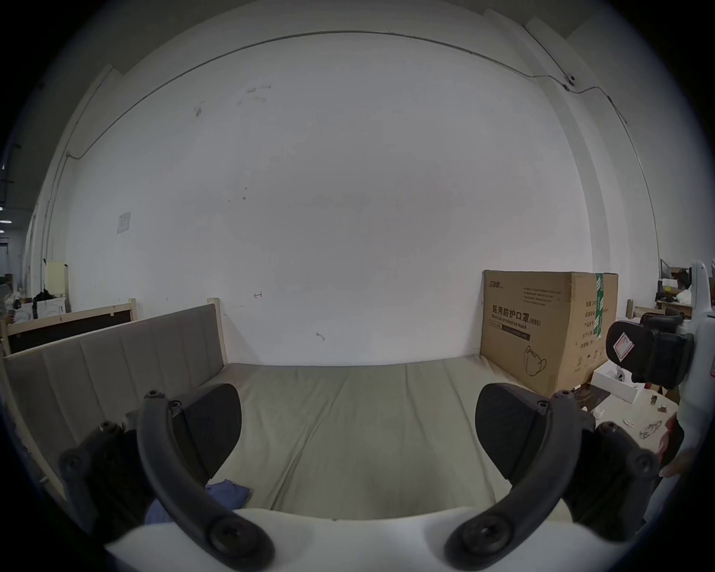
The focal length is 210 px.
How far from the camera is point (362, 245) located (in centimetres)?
106.3

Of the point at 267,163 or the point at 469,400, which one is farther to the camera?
the point at 267,163

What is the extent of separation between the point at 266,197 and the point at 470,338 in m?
1.42

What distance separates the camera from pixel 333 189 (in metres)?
1.04

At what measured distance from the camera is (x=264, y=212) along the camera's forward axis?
1036 millimetres

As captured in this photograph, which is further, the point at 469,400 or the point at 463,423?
the point at 469,400

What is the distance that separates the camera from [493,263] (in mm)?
1085

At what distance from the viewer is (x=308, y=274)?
1064 millimetres

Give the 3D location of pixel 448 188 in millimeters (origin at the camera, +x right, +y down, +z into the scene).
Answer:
(514, -557, 1047)

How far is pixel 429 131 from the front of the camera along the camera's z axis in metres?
1.01

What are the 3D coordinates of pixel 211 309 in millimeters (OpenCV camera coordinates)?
(-797, 124, 975)

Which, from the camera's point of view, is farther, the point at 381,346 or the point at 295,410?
the point at 381,346

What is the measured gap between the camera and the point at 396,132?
1014mm

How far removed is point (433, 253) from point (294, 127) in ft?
3.61

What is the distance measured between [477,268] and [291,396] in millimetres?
1151

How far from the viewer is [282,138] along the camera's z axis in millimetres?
1004

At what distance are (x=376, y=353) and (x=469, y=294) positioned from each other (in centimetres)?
61.9

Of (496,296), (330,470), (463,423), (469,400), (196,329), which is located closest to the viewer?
(330,470)

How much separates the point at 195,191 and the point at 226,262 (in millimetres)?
568

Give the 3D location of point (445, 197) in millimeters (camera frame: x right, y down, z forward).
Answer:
(486, -501, 1051)

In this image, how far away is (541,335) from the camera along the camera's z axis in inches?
25.09

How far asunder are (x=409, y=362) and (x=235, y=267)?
109.4 cm

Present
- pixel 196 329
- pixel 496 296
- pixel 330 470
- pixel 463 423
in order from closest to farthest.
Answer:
pixel 330 470, pixel 463 423, pixel 196 329, pixel 496 296
